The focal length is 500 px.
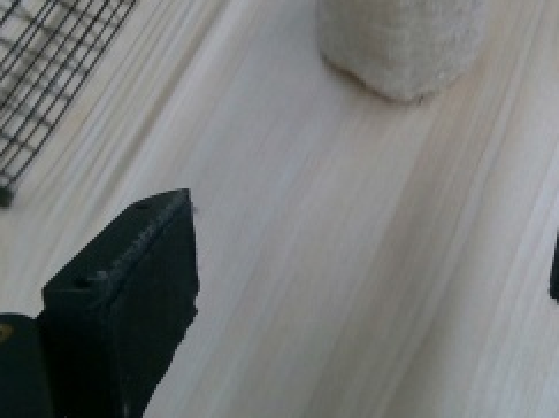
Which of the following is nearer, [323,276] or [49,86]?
[323,276]

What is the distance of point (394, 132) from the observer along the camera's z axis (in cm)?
19.0

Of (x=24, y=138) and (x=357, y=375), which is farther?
(x=24, y=138)

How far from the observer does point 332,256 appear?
183 millimetres

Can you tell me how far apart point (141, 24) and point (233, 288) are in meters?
0.123

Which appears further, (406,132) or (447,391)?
(406,132)

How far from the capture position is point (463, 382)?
0.165 meters

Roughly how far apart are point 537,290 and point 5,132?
21.9 centimetres

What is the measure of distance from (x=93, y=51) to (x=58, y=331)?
181 millimetres

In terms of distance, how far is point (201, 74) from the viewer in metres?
0.210

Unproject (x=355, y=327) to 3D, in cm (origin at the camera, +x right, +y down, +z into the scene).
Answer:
(2.7, 4.2, 17.6)

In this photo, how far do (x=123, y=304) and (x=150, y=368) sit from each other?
15 millimetres

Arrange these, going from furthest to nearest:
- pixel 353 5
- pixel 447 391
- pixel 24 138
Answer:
pixel 24 138
pixel 447 391
pixel 353 5

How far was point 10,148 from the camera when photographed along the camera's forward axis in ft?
0.712

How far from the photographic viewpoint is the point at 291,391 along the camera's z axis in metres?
0.175

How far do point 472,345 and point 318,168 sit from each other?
3.32 inches

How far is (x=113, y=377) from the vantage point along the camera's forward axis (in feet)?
0.233

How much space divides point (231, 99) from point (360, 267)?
0.280 feet

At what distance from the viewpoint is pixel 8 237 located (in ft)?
0.681

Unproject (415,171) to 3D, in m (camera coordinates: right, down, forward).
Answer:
(0.052, -0.014, 0.185)

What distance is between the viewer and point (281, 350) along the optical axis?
7.04 inches

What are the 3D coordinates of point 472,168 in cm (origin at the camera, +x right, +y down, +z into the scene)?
(7.3, -1.5, 18.1)

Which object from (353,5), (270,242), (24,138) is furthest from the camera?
(24,138)
